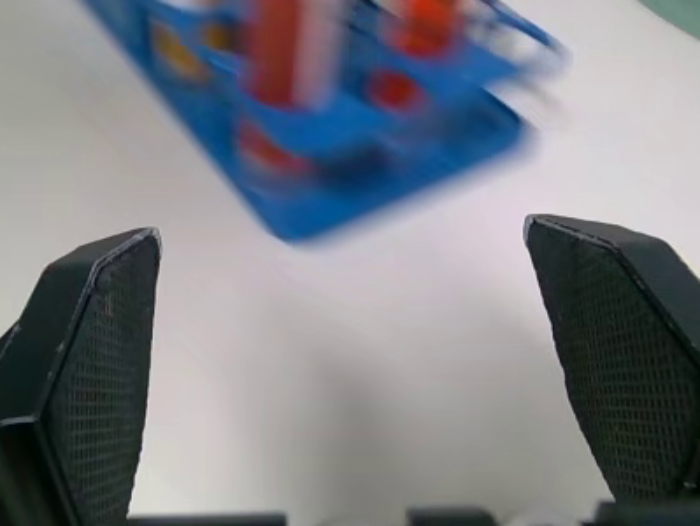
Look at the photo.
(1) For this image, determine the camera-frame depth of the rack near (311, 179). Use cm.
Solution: 25.4
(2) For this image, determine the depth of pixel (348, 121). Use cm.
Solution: 22.6
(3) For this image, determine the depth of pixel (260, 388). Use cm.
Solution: 20.3
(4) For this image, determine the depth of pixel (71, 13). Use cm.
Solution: 31.7
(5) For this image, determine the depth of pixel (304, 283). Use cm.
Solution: 23.3
